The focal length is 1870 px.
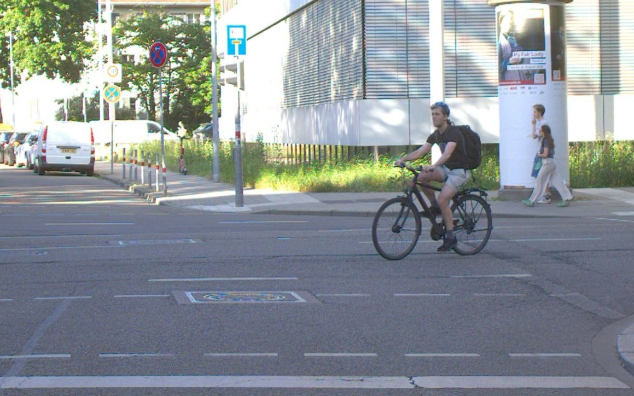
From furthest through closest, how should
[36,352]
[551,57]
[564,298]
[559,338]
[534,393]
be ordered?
[551,57], [564,298], [559,338], [36,352], [534,393]

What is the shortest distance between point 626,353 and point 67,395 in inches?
169

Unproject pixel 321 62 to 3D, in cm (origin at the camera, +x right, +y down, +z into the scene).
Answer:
(16, -424, 5905)

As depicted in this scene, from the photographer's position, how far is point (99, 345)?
13246mm

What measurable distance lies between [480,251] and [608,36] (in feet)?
86.4

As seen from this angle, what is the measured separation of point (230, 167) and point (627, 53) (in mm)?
10808

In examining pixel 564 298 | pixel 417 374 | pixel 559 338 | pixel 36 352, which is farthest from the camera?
pixel 564 298

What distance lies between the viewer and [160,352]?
13.0m

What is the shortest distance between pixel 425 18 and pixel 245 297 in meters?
30.9

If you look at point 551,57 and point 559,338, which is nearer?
point 559,338

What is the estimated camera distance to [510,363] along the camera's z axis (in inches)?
494

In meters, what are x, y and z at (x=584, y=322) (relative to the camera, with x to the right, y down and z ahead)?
(2.14, 0.99, 15.02)

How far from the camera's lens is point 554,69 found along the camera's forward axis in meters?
36.1

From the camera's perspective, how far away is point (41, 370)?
12.1 m

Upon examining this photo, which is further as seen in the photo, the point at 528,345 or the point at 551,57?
the point at 551,57

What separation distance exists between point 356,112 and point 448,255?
95.2ft

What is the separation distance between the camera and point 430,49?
47.1 meters

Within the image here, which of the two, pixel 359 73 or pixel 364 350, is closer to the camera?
pixel 364 350

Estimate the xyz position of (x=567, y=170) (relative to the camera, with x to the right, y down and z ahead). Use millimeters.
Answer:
(4619, -495, 34596)

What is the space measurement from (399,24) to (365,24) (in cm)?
226

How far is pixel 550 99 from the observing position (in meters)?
36.1

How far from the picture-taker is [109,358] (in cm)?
1270

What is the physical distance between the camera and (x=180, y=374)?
11773 mm
